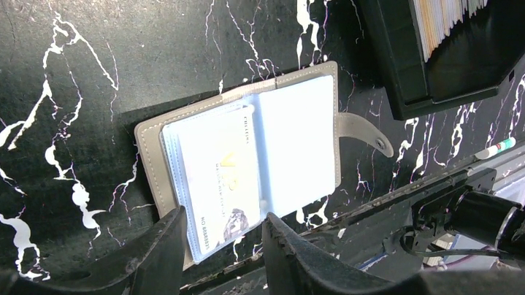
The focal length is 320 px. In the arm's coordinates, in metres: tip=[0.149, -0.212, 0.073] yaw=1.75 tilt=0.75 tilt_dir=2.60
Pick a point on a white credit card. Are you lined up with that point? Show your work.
White credit card: pixel (216, 139)
Where the gripper would land, going straight down: (182, 186)
Error right in the image ≈ 0.024 m
Error up in the image ≈ 0.026 m
Image right, in the arm's axes = (cos(yaw), sin(yaw)) = (cos(1.75), sin(1.75)) = (-0.178, 0.984)
Image up, in the arm's axes = (-sin(yaw), cos(yaw)) = (-0.984, -0.178)
Move = error right × image right + error up × image up = 0.024 × (-0.178, 0.984) + 0.026 × (-0.984, -0.178) = (-0.030, 0.019) m
Target = tip + move = (0.149, -0.212) + (-0.030, 0.019) = (0.119, -0.193) m
Length of the move = √((-0.030)² + 0.019²) = 0.036 m
Lined up (within 0.02 m)? 0.036 ≥ 0.02, so no
